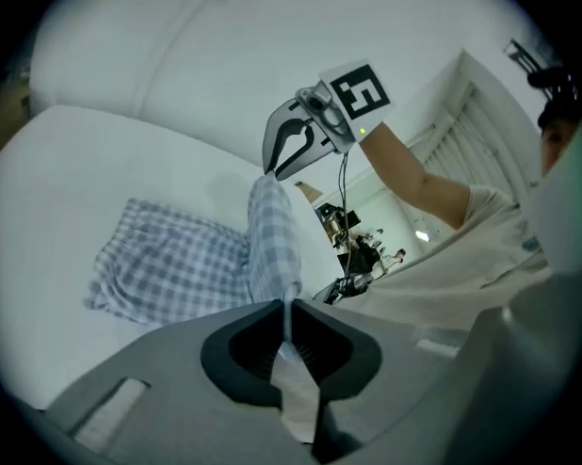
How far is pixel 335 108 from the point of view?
0.130m

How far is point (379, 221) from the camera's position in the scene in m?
4.402

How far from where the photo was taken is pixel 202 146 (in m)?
0.385

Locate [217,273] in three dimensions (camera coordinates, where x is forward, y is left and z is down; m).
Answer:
(0.250, 0.142, 0.079)

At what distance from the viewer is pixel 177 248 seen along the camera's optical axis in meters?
0.212

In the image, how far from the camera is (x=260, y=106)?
417 mm

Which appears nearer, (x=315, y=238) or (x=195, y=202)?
(x=195, y=202)

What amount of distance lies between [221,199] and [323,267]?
1.551ft

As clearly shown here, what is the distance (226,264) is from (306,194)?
4.305 feet

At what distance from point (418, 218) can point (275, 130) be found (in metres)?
5.354

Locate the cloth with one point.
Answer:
(271,241)

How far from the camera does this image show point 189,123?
343 millimetres

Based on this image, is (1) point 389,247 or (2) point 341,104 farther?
(1) point 389,247

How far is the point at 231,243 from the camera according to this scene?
1.006 feet

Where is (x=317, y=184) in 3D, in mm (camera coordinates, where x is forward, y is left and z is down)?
(1388, -273, -484)

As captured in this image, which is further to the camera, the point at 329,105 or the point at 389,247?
the point at 389,247

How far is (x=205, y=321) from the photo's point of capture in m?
0.063

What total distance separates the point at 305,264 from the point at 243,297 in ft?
0.928
